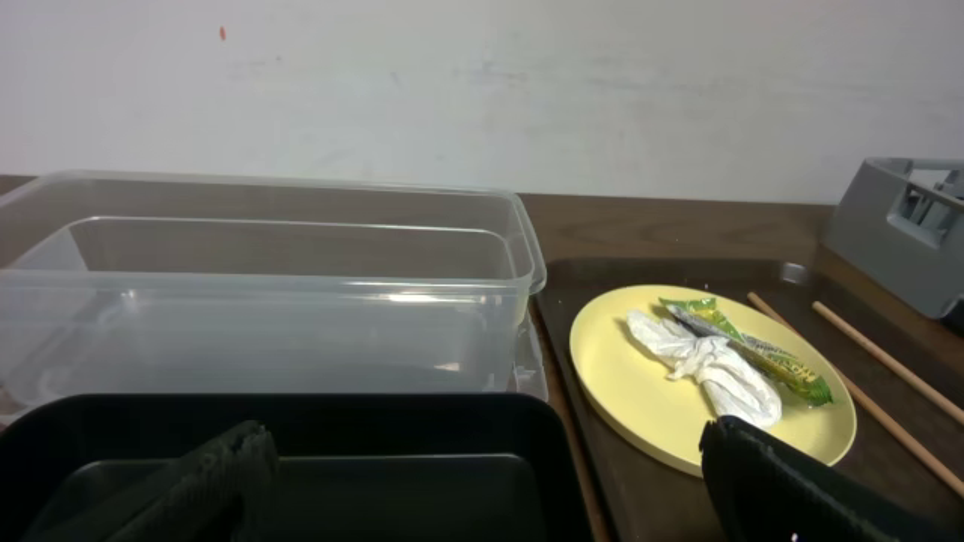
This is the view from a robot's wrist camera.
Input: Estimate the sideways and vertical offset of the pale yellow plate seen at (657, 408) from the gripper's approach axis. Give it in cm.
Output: Right 11.4 centimeters, down 15.0 centimeters.
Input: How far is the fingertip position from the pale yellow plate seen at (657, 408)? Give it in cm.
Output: approx 25.9 centimeters
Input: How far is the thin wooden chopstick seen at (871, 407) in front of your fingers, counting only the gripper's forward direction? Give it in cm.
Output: Approx. 18.8 centimeters.
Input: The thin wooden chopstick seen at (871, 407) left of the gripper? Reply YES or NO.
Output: NO
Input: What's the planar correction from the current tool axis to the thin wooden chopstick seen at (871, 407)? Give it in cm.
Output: Right 26.6 centimeters, down 15.8 centimeters.
